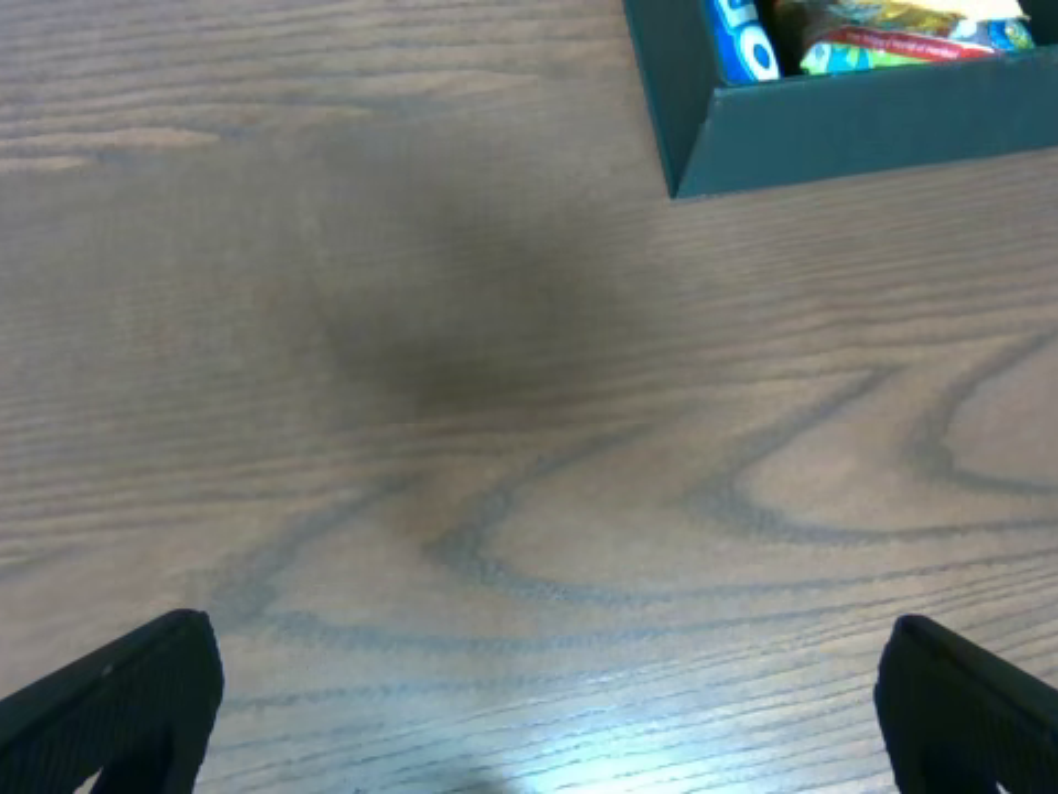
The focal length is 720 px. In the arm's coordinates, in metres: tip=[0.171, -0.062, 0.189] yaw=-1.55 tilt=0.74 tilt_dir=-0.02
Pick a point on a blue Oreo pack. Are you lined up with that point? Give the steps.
Blue Oreo pack: pixel (741, 36)
Spot straight below the gripper: (522, 621)
Gap right in the picture ≈ 0.089 m
Gap up in the picture ≈ 0.242 m
Picture right, in the arm's axes = (cos(yaw), sin(yaw)) = (cos(-1.55), sin(-1.55)) = (0.021, -1.000)
Picture up, in the arm's axes = (-sin(yaw), cos(yaw)) = (1.000, 0.021)
Move = gap right · picture right + gap up · picture up = 0.089 · (0.021, -1.000) + 0.242 · (1.000, 0.021) = (0.244, -0.084) m
Target = tip + move = (0.171, -0.062) + (0.244, -0.084) = (0.415, -0.146) m
Distance to move = √(0.244² + (-0.084)²) = 0.258 m
Lined up (within 0.02 m)? 0.258 ≥ 0.02, so no
